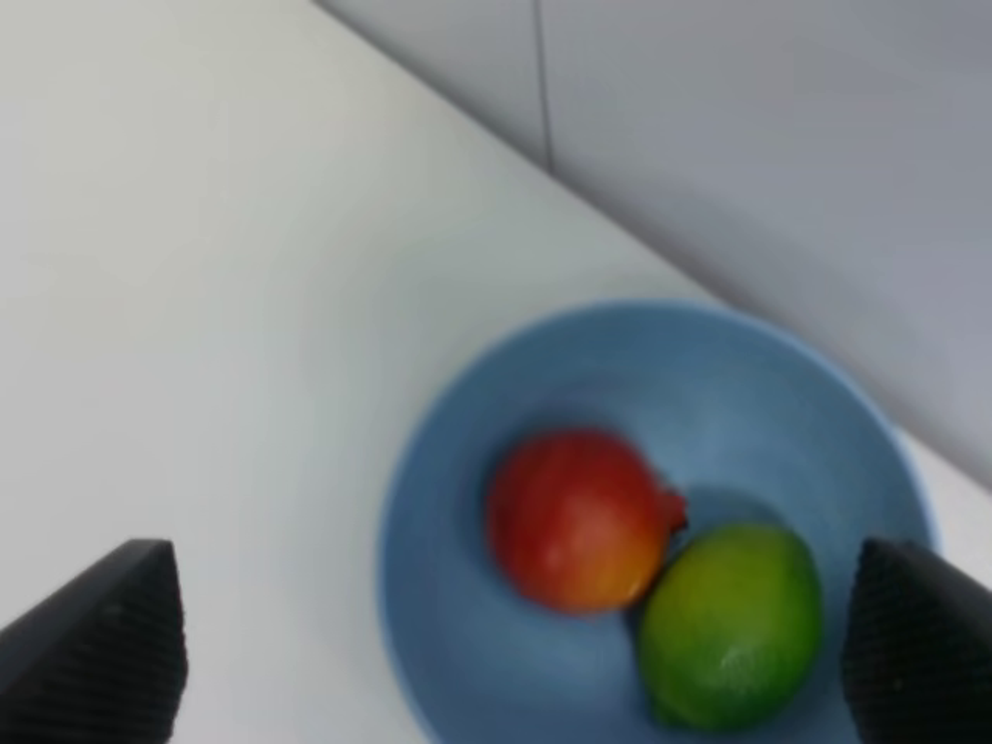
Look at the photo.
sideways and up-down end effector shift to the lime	8.9 cm right, 15.0 cm down
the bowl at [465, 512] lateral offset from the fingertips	0.9 cm left
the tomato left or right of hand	right
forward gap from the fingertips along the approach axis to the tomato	22.2 cm
